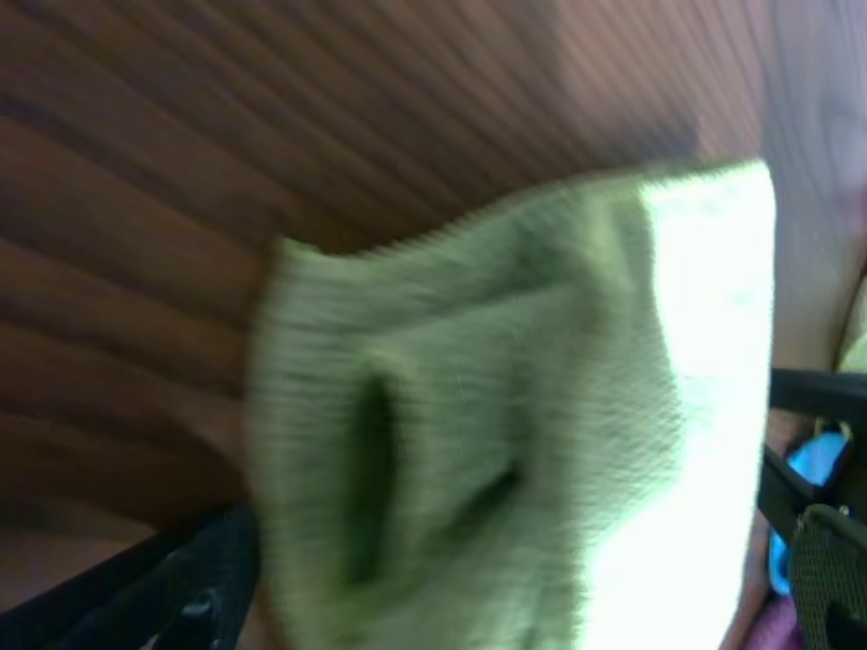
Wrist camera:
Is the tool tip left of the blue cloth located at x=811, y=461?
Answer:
Yep.
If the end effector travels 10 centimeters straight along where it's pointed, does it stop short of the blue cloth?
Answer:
Yep.
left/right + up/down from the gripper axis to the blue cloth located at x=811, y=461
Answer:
18.9 centimeters to the right, 17.0 centimeters down.
